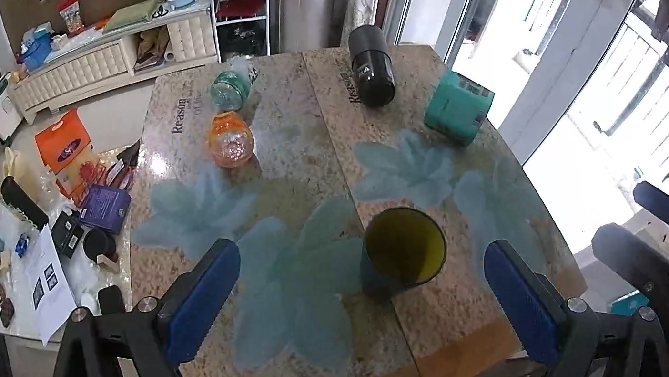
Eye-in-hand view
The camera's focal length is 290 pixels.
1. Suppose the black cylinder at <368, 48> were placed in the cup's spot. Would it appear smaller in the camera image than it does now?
no
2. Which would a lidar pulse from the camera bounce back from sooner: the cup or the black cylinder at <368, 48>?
the cup
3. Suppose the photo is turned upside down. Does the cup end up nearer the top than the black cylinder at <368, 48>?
yes
